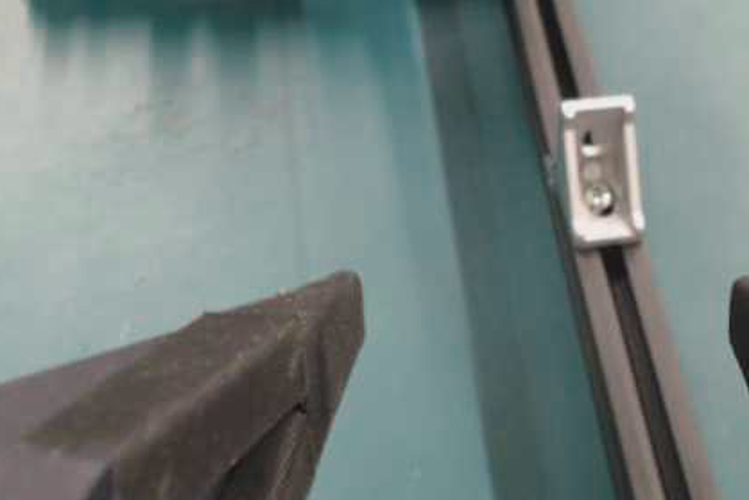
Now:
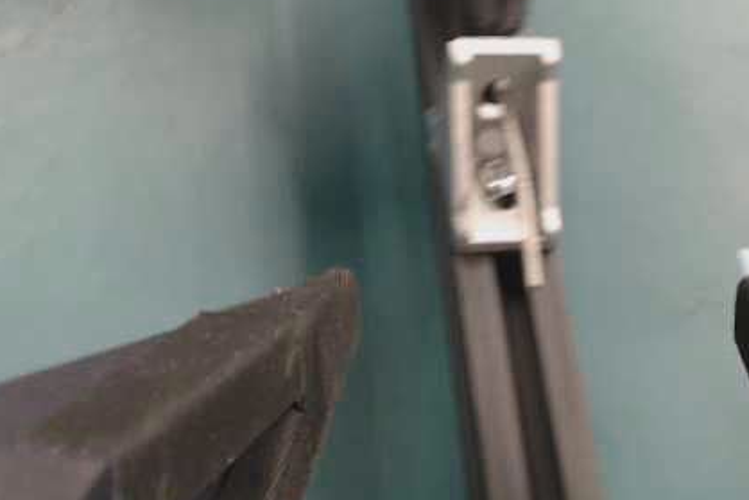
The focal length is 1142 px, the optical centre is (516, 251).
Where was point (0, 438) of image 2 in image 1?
on the gripper
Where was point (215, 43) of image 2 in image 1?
[383, 123]
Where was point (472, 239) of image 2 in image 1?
[584, 238]
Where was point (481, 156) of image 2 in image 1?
[586, 182]
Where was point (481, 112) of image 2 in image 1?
[584, 151]
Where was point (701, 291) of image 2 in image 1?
out of view
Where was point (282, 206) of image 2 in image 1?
[444, 234]
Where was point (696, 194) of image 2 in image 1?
[747, 203]
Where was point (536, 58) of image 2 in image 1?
[621, 109]
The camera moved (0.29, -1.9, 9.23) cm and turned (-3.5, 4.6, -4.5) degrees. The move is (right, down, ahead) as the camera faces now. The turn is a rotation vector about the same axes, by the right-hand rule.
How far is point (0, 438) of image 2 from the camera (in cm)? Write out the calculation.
Match in image 1: it moves with the camera, so can't triangulate
Estimated depth ≈ 10.0 cm
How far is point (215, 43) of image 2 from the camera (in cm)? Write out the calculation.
Match in image 1: (383, 123)
Lens distortion: small
With the camera's turn undone = (383, 123) rotated by (3.5, -4.6, 4.5) degrees = (301, 36)
Disparity in x = 301 - 215 = 86 px
Pixels from centre = 301 - 516 = -215 px
Depth = (focal length × move right - pixels from centre × move ahead) / disparity = (1142 × 0.29 - (-215) × 9.23) / 86 = (331.18 - (-1984.45)) / 86 = 2315.63 / 86 = 26.9 cm
